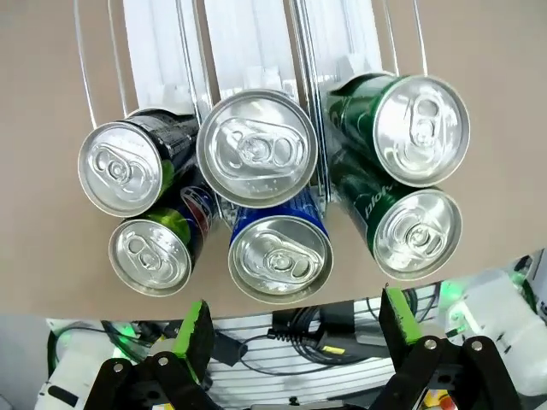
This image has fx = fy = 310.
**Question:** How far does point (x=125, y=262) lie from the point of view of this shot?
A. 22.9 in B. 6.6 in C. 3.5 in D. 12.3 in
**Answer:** B. 6.6 in

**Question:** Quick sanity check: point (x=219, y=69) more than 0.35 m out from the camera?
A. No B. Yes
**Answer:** A. No

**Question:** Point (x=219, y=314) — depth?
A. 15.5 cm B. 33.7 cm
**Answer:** B. 33.7 cm

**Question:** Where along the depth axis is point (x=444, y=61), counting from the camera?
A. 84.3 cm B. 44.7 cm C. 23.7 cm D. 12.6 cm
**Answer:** C. 23.7 cm

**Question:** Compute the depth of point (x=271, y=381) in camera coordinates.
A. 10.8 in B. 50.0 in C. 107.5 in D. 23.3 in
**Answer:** D. 23.3 in

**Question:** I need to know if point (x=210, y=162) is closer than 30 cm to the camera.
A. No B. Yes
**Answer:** B. Yes

